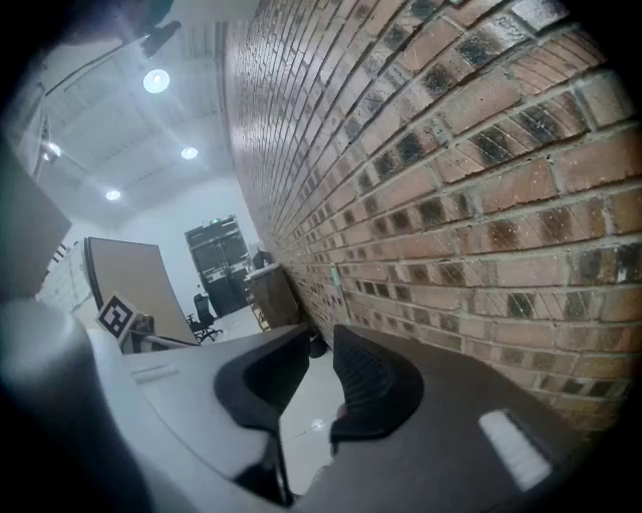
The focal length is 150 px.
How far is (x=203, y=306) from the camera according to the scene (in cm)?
307.3

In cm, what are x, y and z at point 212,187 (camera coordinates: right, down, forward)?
(-387.5, -226.3, 445.3)

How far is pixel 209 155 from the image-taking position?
415.0 cm

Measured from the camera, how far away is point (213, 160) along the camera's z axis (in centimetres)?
434.2

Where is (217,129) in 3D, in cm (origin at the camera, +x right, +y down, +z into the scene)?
(-318.9, -372.8, 332.2)

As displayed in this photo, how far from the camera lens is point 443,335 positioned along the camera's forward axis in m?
0.28

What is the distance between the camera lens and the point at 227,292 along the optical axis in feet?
15.73

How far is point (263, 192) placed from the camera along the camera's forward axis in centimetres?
144.8

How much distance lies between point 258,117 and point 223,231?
500.5cm

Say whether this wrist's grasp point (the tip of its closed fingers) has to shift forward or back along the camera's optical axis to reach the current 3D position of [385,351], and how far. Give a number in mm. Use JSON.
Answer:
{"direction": "back", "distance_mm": 48}

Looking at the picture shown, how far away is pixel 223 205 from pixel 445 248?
6.00 meters

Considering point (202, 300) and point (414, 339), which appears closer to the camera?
point (414, 339)

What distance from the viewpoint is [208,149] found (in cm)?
386.0

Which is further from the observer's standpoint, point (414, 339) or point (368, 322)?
point (368, 322)

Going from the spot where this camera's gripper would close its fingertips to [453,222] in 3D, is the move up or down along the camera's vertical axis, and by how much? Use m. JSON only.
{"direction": "up", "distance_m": 0.101}

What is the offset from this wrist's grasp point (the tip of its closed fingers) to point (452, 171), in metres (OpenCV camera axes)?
(0.207, -0.175, 0.066)

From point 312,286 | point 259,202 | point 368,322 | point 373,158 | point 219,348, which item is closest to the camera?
point 219,348

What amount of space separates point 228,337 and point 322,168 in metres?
3.94

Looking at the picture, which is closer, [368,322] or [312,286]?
[368,322]

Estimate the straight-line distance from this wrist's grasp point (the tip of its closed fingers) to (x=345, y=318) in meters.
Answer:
0.77

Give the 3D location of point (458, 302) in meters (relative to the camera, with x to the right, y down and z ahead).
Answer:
(0.271, 0.100, 0.231)

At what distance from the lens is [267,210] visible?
159.6cm

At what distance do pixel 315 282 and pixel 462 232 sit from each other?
891 millimetres

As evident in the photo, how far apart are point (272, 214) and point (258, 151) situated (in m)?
0.59

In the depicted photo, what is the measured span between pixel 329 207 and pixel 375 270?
10.26 inches

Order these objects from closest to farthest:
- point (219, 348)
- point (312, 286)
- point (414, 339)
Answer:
point (219, 348) → point (414, 339) → point (312, 286)

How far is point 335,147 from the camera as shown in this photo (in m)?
0.37
